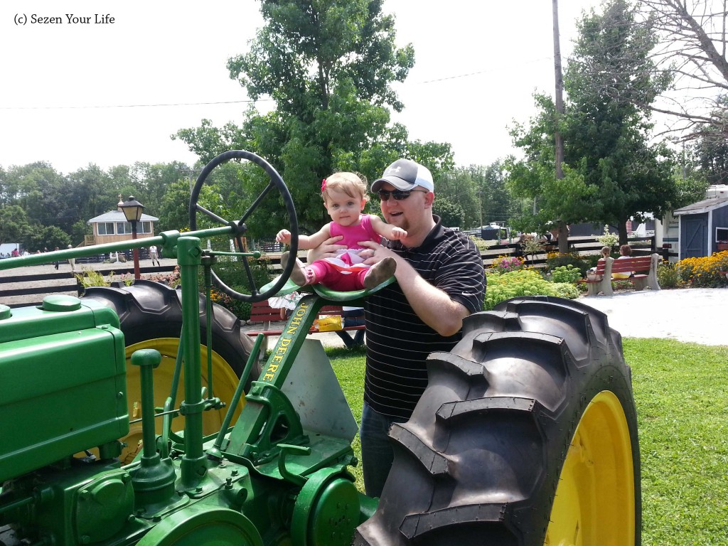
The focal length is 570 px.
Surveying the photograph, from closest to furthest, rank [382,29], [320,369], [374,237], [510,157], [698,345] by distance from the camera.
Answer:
1. [320,369]
2. [374,237]
3. [698,345]
4. [382,29]
5. [510,157]

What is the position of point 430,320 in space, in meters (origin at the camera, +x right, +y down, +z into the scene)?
(0.26, 0.19, 2.22)

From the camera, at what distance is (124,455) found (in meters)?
2.88

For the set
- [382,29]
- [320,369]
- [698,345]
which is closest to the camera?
[320,369]

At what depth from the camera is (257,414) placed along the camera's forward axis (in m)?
2.16

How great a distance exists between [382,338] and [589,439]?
95 centimetres

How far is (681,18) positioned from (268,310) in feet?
40.1

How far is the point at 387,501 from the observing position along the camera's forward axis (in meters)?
1.57

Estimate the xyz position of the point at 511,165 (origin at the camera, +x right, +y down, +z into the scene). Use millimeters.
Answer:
(5287, -3860, 20359)

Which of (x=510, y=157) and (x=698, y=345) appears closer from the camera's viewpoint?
(x=698, y=345)

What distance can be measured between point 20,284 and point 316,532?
1875cm

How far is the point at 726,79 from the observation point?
45.0ft

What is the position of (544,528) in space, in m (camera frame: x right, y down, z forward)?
(0.47, 0.67, 1.49)

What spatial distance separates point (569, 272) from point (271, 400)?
1449 centimetres

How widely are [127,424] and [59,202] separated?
85057 millimetres

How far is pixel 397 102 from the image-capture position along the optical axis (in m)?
14.7

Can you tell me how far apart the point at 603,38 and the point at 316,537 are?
21643mm

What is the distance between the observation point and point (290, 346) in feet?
7.55

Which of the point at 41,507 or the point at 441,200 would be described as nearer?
the point at 41,507

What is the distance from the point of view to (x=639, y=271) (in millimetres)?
15945

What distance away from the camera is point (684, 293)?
1415cm

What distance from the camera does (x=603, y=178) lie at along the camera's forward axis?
19.7 meters

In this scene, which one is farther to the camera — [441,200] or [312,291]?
[441,200]
